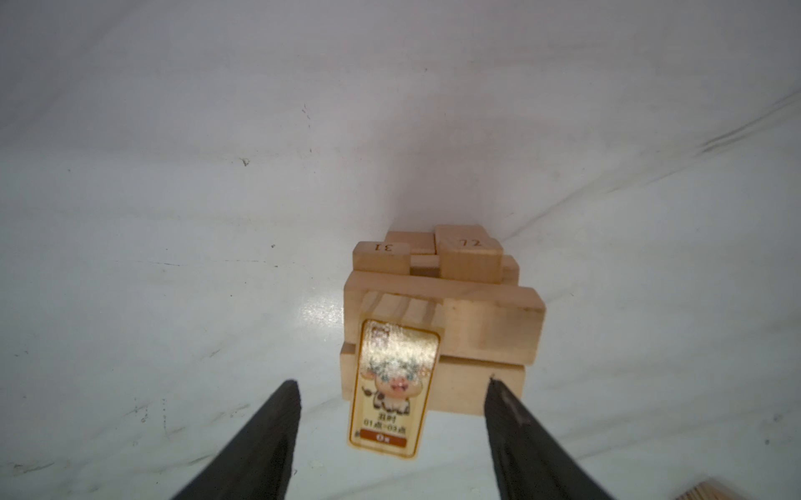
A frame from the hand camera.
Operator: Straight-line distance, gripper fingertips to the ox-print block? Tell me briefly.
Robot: I estimate 1.3 centimeters.
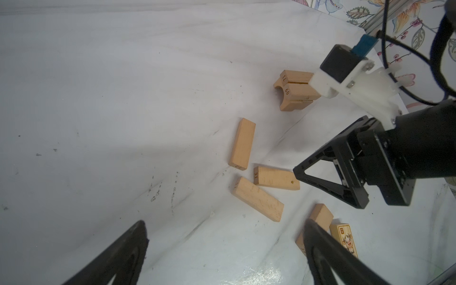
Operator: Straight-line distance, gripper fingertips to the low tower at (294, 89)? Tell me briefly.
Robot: I estimate 25.6 centimeters.
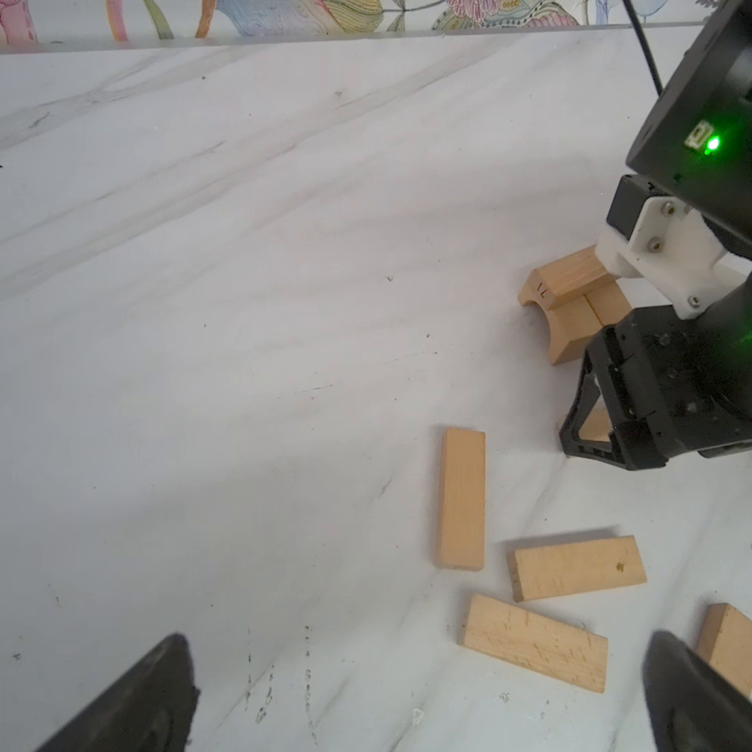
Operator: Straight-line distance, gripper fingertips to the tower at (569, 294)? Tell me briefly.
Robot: I estimate 26.1 centimeters.
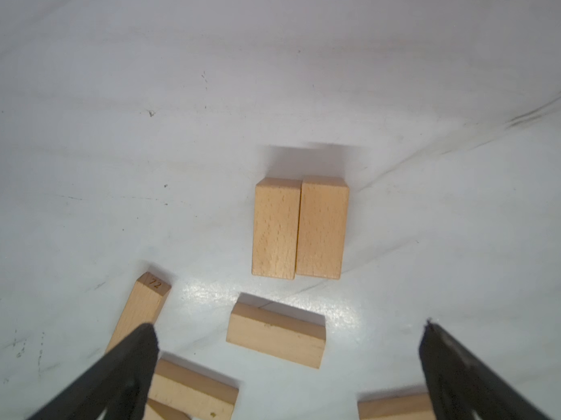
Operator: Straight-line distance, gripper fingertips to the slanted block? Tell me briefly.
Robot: I estimate 16.4 centimeters.
